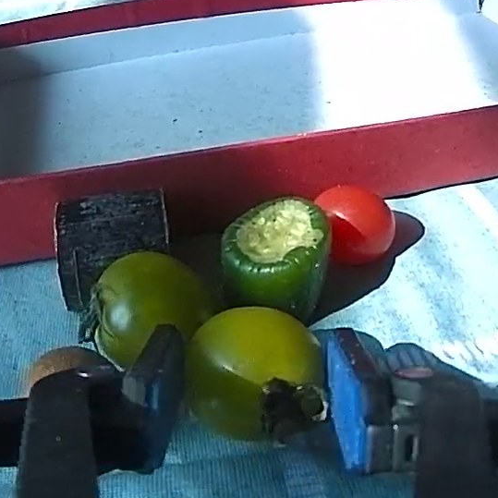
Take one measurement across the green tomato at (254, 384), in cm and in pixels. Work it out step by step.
Physical span ≈ 3.0 cm
Edges: (254, 307), (254, 440)
Span in pixels = 440 − 307 = 133 px
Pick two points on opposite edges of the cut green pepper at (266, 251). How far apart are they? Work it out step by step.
Physical span ≈ 3.1 cm
Edges: (221, 241), (327, 265)
Span in pixels = √((327 − 221)² + (265 − 241)²) = 109 px
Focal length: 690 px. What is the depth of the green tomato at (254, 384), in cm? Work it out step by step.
Depth = focal length × physical span / span in pixels = 690 × 3.0 / 133 = 15.6 cm
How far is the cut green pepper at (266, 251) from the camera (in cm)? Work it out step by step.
Depth = focal length × physical span / span in pixels = 690 × 3.1 / 109 = 19.6 cm
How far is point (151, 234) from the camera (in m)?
0.20
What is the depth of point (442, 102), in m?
0.32
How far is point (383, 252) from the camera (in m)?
0.22
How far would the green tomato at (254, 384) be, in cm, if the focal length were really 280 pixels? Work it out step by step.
Depth = focal length × physical span / span in pixels = 280 × 3.0 / 133 = 6.3 cm
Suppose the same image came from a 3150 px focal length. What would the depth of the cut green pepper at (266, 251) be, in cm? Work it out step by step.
Depth = focal length × physical span / span in pixels = 3150 × 3.1 / 109 = 89.6 cm
